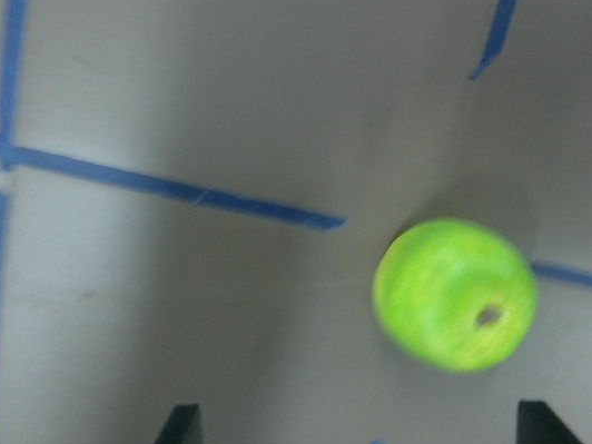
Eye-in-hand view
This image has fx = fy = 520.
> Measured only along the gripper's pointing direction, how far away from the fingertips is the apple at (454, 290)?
4.3 inches along the approach axis.
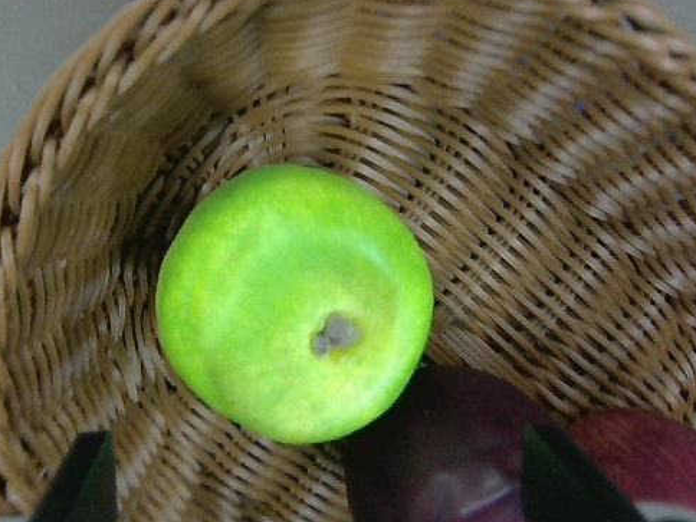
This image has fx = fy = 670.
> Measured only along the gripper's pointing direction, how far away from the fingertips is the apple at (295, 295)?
0.9 inches along the approach axis.
